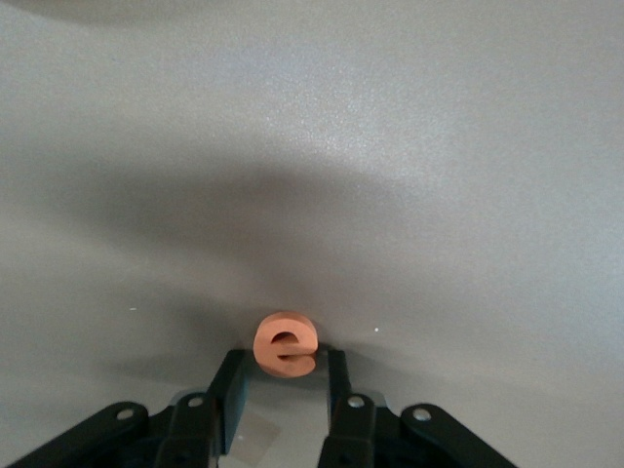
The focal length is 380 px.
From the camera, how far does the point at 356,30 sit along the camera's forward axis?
13.7cm

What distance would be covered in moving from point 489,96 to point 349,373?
12.6 centimetres

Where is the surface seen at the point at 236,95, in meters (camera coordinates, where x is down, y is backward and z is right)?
(-0.052, -0.139, -0.029)

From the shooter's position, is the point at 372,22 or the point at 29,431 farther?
the point at 29,431

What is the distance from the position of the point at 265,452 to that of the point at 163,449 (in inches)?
3.54

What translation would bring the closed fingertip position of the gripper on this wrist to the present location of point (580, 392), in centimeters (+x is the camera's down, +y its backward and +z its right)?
(1.1, -0.5, 13.1)

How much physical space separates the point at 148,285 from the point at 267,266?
0.157 feet

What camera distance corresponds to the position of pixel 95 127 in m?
0.14

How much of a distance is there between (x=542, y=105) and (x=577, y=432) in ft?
0.48

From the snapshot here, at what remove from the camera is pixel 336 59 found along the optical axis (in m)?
0.14

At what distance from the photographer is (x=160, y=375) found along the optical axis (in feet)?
0.52

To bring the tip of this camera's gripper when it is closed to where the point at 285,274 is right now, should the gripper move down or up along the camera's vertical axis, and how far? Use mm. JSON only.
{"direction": "up", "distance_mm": 44}

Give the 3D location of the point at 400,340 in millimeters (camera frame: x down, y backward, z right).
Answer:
(45, -160, 36)

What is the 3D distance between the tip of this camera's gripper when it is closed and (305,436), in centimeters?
3.0

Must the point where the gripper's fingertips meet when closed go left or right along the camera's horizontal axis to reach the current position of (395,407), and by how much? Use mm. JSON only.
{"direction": "right", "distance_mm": 46}

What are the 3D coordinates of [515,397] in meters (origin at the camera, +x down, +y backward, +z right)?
(0.073, -0.168, 0.090)

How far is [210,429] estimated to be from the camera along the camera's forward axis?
10.4cm

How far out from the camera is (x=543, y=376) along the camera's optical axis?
0.547ft

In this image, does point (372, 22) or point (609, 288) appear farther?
point (609, 288)

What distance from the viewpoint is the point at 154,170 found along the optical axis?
14.2 cm

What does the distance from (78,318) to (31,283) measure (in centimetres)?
2.2

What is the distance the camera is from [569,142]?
5.86 inches

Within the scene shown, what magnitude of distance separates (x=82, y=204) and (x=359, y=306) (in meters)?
0.12

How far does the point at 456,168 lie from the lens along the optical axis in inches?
5.84
